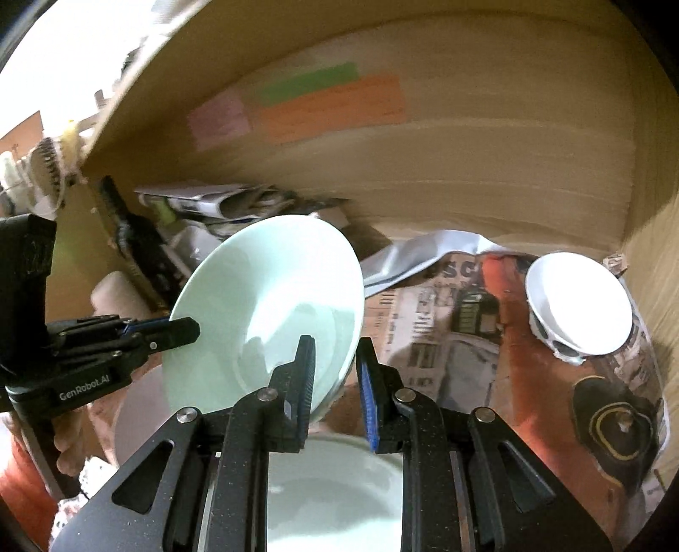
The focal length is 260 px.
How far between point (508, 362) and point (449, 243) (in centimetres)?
18.5

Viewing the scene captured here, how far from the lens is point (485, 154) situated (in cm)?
25.2

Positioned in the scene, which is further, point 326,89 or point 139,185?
point 139,185

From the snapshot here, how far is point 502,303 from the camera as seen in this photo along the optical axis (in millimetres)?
271

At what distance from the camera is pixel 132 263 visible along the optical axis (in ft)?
0.961

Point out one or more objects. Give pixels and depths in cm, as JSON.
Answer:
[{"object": "white dish", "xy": [335, 488], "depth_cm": 16.0}]

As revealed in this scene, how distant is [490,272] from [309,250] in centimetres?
27.7

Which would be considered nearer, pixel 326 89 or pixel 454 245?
pixel 326 89

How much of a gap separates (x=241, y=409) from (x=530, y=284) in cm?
27.8

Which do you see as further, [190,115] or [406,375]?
[190,115]

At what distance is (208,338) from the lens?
6.79 inches

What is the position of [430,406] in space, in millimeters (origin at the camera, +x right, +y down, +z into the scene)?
(29, 40, 71)

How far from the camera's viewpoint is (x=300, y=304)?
175 millimetres

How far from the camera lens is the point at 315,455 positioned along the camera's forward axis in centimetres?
16.9

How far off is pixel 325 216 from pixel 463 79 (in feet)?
0.828

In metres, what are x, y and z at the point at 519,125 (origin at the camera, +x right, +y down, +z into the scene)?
(0.204, -0.170, 0.208)

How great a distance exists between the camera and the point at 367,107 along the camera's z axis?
0.275m

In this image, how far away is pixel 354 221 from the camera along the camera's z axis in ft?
1.296
